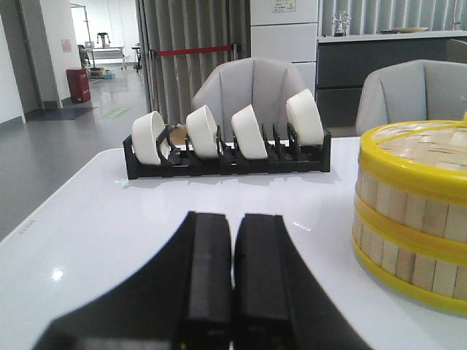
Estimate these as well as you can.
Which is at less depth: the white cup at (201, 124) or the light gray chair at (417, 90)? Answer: the white cup
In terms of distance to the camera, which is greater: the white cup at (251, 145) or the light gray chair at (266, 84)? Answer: the light gray chair
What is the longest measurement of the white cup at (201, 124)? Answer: 0.106 meters
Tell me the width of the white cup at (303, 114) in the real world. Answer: 0.057 meters
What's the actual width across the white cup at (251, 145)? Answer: 0.047 meters
